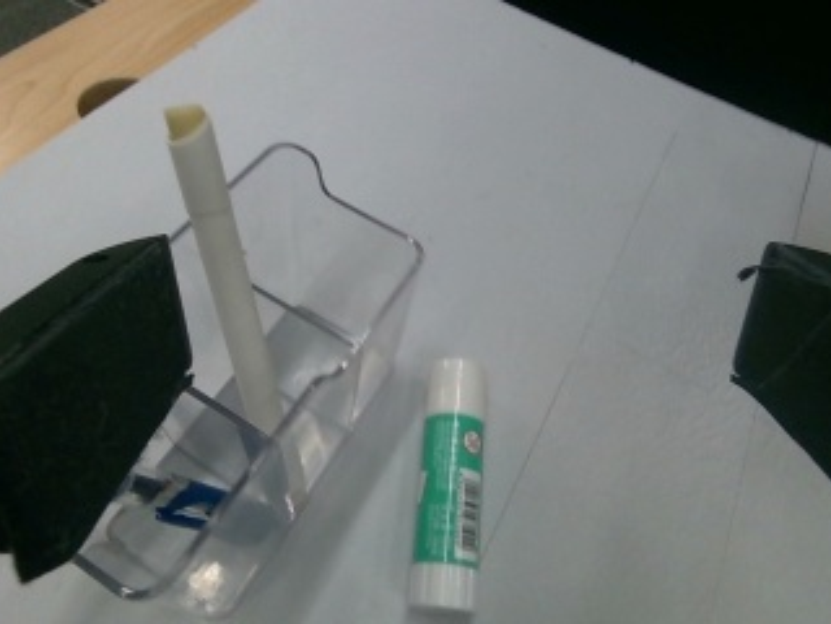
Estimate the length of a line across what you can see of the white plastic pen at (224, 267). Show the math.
True size ≈ 1.2 cm
Edge pixels: (205, 272), (245, 262)
Size in pixels = sqrt((245 - 205)^2 + (272 - 262)^2) = 41 px
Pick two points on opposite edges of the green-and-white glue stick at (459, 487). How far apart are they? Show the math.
True size ≈ 2.3 cm
Edge pixels: (422, 484), (481, 489)
Size in pixels = sqrt((481 - 422)^2 + (489 - 484)^2) = 59 px
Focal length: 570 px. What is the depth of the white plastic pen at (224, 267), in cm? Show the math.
Depth = focal length * true size / size in pixels = 570 * 1.2 / 41 = 16.7 cm
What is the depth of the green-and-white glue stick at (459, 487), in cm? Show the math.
Depth = focal length * true size / size in pixels = 570 * 2.3 / 59 = 22.2 cm
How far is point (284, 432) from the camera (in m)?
0.140
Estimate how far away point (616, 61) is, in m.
0.428
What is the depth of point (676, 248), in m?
0.333
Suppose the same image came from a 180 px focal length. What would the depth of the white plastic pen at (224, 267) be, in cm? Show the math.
Depth = focal length * true size / size in pixels = 180 * 1.2 / 41 = 5.3 cm
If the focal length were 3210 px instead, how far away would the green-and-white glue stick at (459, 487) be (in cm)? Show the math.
Depth = focal length * true size / size in pixels = 3210 * 2.3 / 59 = 125.1 cm
